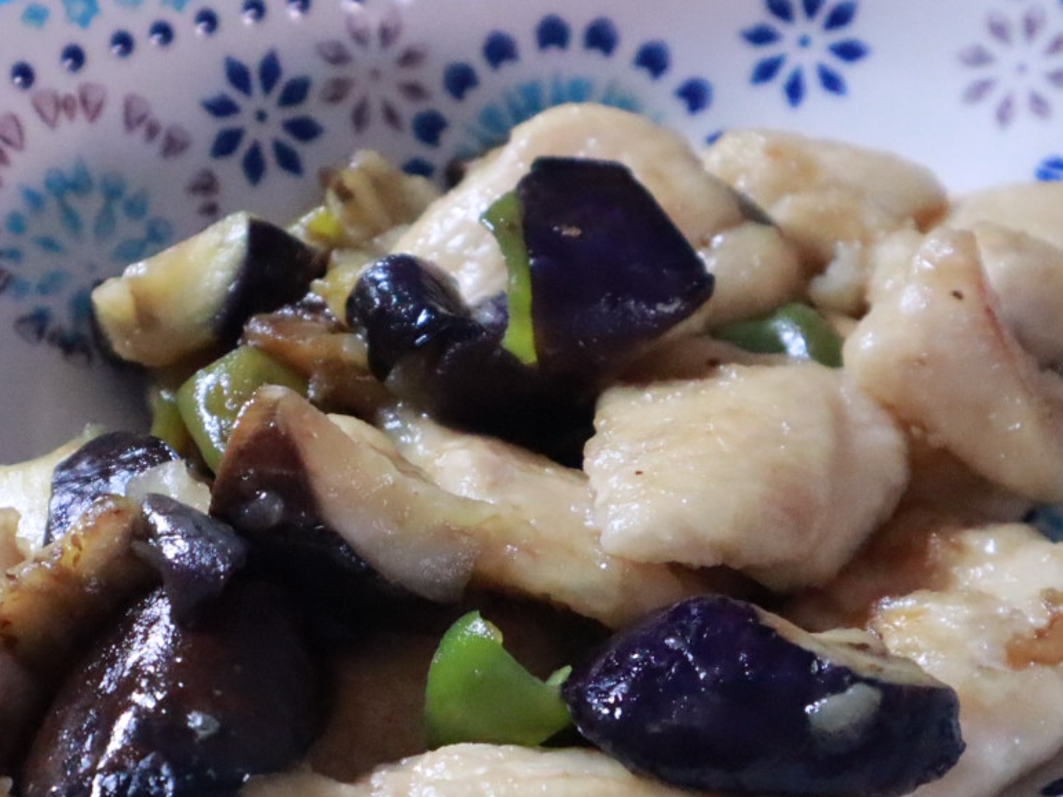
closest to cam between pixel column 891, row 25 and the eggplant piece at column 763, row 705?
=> The eggplant piece at column 763, row 705.
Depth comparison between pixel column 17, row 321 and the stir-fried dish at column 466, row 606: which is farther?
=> Pixel column 17, row 321.
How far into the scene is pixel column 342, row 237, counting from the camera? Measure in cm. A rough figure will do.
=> 31 cm.
